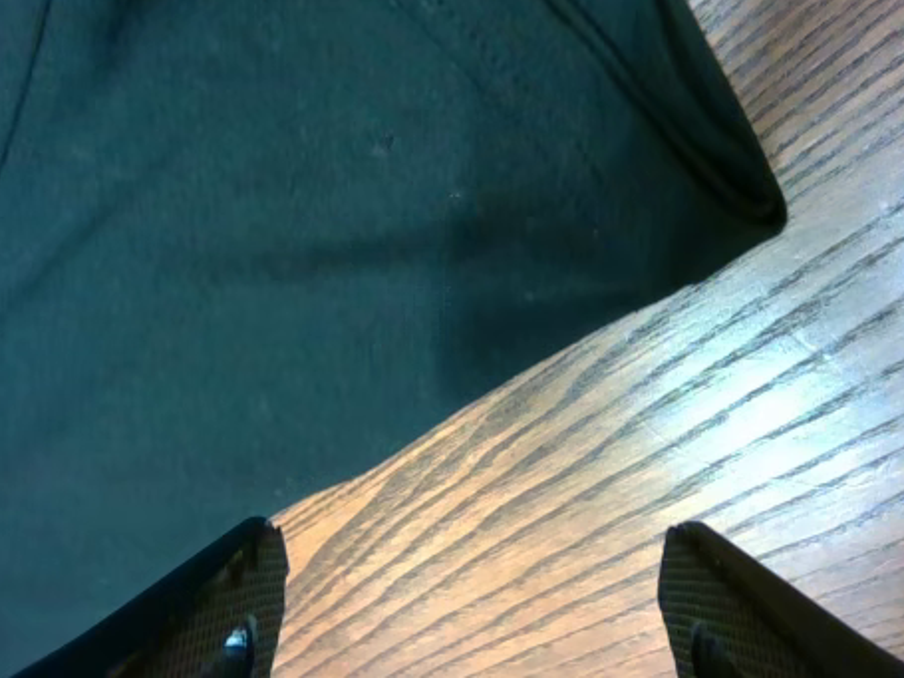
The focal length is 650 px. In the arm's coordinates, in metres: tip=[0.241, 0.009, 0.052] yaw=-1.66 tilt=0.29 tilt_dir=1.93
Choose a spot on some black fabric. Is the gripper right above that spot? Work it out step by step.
Black fabric: pixel (253, 193)
Spot straight below the gripper: (541, 337)
Gap right in the picture: about -0.066 m
Gap up in the picture: about 0.027 m
Picture right, in the arm's axes = (cos(yaw), sin(yaw)) = (cos(-1.66), sin(-1.66)) = (-0.089, -0.996)
Picture up, in the arm's axes = (-sin(yaw), cos(yaw)) = (0.996, -0.089)
Move = gap right * picture right + gap up * picture up = -0.066 * (-0.089, -0.996) + 0.027 * (0.996, -0.089) = (0.033, 0.063) m
New position = tip + move = (0.241, 0.009) + (0.033, 0.063) = (0.274, 0.072) m
Distance to move = sqrt(0.033^2 + 0.063^2) = 0.071 m
Lined up (within 0.02 m)? 0.071 >= 0.02, so no
